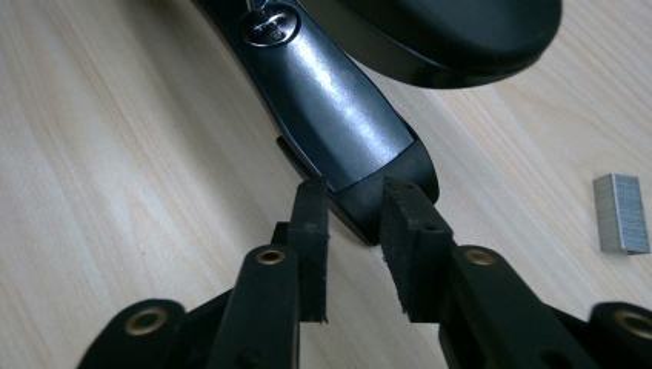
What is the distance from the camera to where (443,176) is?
15.2 centimetres

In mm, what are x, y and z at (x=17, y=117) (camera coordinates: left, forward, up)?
(138, 149, 30)

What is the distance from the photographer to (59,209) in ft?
0.451

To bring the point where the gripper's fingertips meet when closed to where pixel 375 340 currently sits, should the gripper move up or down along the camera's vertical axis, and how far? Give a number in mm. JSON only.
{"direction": "down", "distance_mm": 54}

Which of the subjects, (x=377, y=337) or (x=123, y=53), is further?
(x=123, y=53)

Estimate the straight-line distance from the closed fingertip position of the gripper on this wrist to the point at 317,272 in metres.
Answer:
0.043

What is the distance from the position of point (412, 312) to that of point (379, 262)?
6.3 cm

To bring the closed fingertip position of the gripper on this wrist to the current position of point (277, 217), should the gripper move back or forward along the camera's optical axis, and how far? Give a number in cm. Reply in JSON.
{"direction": "forward", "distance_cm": 2.9}

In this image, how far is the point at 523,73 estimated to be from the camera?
0.567 feet

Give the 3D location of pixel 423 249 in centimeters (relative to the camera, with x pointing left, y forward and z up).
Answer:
(-2.1, 7.1, -1.4)

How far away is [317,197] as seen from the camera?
8.8cm

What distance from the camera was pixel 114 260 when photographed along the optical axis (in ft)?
0.435

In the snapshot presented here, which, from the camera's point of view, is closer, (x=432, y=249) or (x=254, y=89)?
(x=432, y=249)

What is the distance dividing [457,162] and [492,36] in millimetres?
102

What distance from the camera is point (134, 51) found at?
163mm

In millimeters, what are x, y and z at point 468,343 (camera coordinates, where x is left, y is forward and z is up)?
(-27, 62, -30)

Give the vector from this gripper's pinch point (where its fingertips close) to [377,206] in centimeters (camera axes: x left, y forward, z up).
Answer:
(-1.1, 1.8, -0.2)

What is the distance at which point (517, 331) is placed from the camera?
0.050 metres

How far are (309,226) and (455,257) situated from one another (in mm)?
31

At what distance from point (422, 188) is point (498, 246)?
0.143 feet

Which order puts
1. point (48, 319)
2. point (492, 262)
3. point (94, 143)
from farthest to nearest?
1. point (94, 143)
2. point (48, 319)
3. point (492, 262)

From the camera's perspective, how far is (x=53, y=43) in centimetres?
16.2

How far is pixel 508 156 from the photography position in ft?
0.516

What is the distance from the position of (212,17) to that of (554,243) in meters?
0.186

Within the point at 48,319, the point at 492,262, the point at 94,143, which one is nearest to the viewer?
the point at 492,262

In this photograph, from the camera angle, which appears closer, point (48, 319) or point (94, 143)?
point (48, 319)

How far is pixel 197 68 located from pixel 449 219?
0.138m
